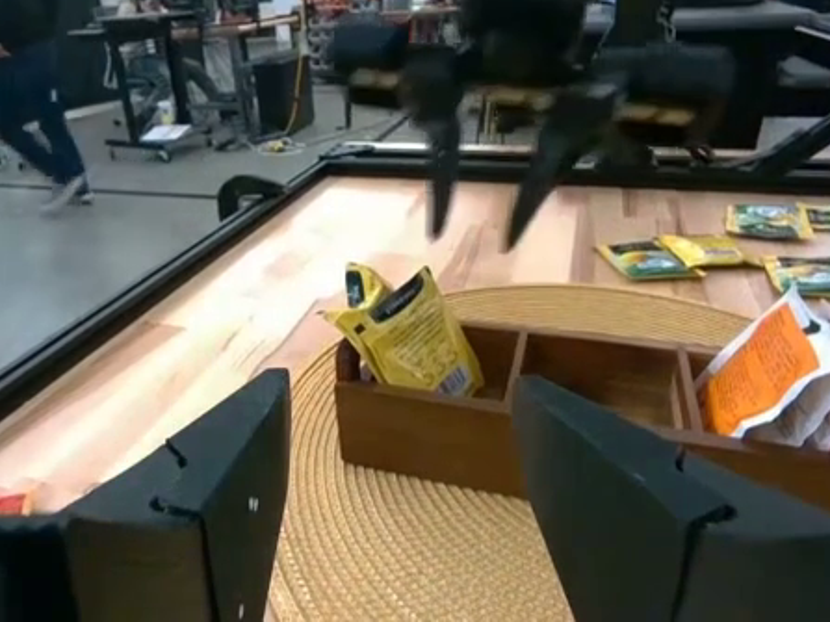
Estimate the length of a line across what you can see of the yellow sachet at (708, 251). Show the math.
Real size ≈ 5.4 cm
Edges: (671, 251), (741, 251)
Apparent size = 741 - 671 = 70 px
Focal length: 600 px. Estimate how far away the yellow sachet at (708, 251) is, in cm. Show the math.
Depth = focal length · real size / apparent size = 600 · 5.4 / 70 = 46.3 cm
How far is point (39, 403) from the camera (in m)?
0.365
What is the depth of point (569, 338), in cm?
32.0
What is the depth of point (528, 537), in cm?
25.6
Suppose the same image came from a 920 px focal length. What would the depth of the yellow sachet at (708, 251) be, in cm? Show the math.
Depth = focal length · real size / apparent size = 920 · 5.4 / 70 = 71.0 cm
